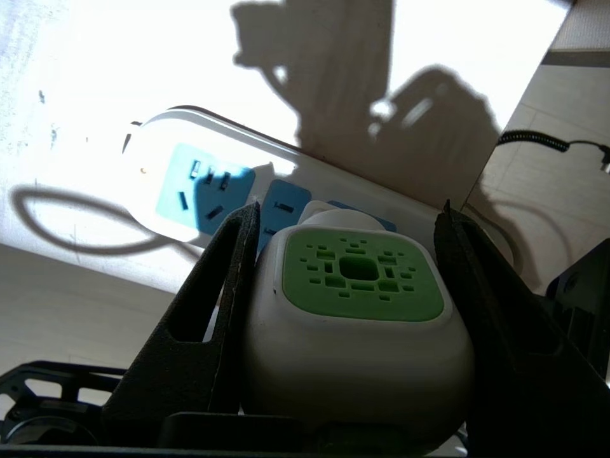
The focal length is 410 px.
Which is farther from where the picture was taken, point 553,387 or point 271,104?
point 271,104

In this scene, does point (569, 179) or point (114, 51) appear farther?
point (569, 179)

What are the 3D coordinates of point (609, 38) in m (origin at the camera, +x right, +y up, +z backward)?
(0.117, 0.073, -0.156)

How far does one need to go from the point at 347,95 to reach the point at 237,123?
5.4 cm

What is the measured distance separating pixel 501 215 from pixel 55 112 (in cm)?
100.8

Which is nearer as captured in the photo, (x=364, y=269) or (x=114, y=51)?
(x=364, y=269)

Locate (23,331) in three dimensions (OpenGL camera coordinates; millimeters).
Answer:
(-770, -281, -1133)

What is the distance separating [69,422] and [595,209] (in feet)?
3.77

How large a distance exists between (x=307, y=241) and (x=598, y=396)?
6.2 centimetres

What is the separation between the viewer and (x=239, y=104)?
194 millimetres

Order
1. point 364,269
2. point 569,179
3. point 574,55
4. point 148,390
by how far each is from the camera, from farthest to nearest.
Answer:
point 569,179
point 574,55
point 364,269
point 148,390

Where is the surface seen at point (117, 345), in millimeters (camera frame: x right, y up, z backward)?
(-526, -326, -1161)

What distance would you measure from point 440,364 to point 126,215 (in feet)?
0.60

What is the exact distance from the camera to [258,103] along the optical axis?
0.19m

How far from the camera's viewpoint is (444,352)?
7.6 cm

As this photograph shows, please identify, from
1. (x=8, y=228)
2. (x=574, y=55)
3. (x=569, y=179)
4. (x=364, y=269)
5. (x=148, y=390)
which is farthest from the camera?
(x=569, y=179)

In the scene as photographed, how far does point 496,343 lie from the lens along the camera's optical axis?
0.256 feet

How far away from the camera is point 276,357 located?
75 millimetres

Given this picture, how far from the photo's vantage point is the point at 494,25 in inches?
7.35

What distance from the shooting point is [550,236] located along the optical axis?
1030 millimetres

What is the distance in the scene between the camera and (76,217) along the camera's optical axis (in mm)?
211

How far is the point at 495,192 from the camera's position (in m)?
0.98

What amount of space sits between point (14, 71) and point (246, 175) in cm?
11.1
